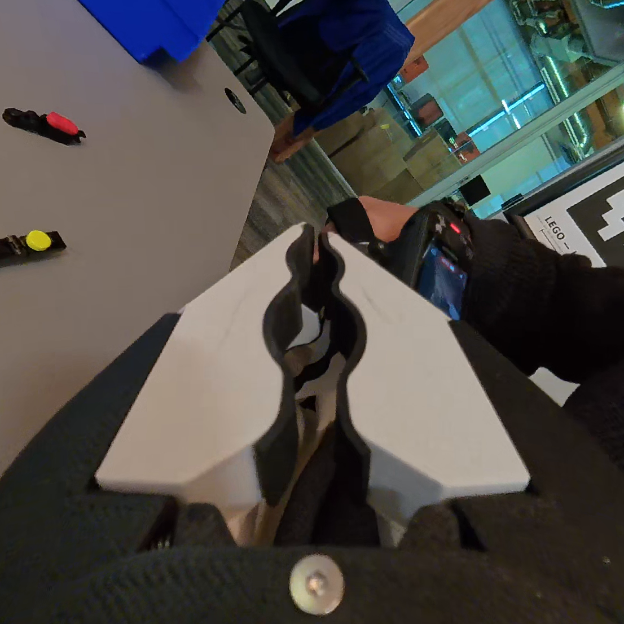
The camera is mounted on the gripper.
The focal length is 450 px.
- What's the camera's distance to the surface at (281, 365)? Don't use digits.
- three inches
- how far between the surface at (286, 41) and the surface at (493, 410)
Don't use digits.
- one hundred four inches
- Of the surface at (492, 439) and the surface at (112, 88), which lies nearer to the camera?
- the surface at (492, 439)
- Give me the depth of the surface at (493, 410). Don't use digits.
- three inches
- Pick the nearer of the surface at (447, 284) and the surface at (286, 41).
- the surface at (447, 284)
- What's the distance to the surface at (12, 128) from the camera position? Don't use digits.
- eight inches
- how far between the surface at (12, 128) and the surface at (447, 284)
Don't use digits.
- eight inches
